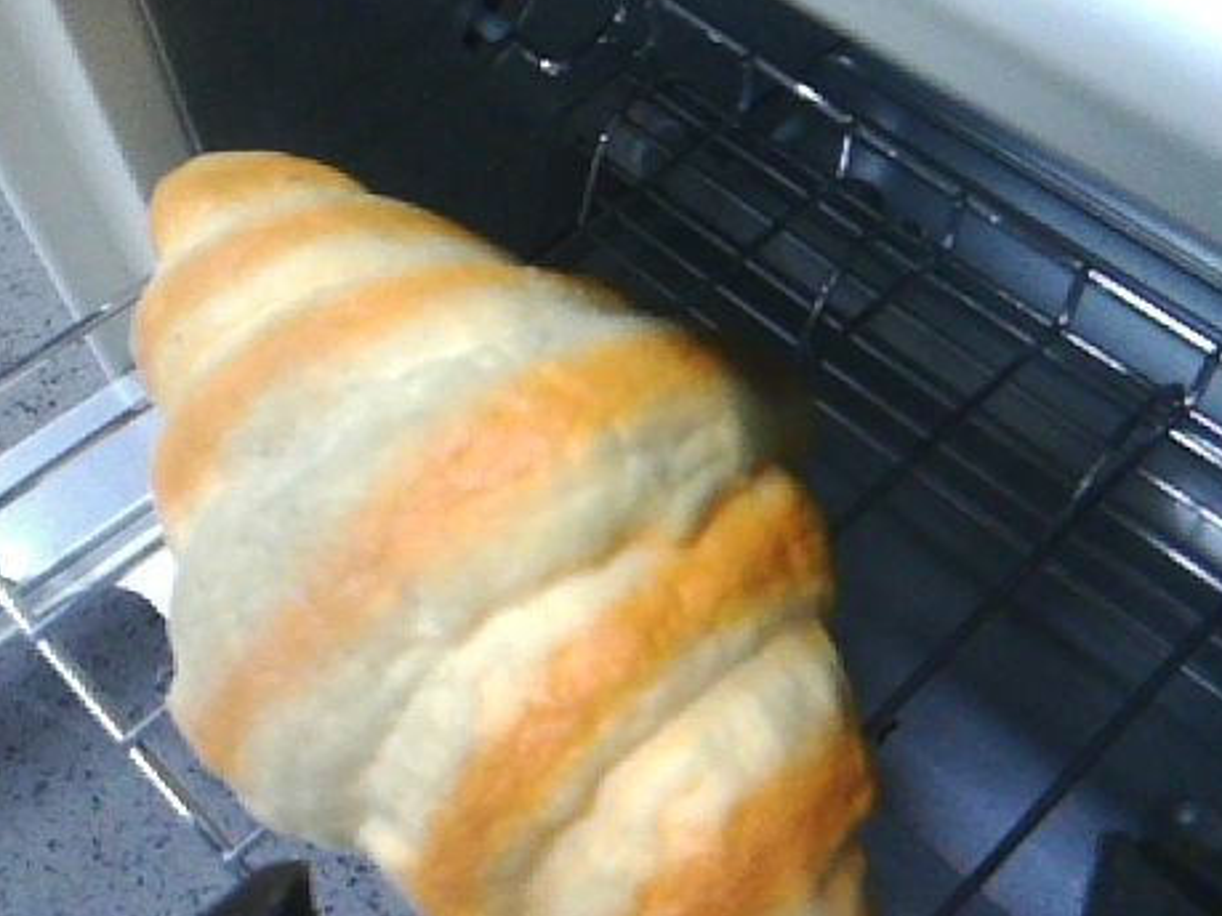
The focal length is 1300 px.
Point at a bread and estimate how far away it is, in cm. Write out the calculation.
Pixel: (501, 592)
Endpoints: (377, 858), (682, 329)
Span in the image = sqrt((682 - 377)^2 + (858 - 329)^2) = 611 px
Physical span ≈ 7.1 cm
Depth = focal length * physical span / span in the image = 1300 * 7.1 / 611 = 15.1 cm
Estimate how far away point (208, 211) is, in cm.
18.0
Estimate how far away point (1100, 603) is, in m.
0.248
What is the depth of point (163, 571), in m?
0.248
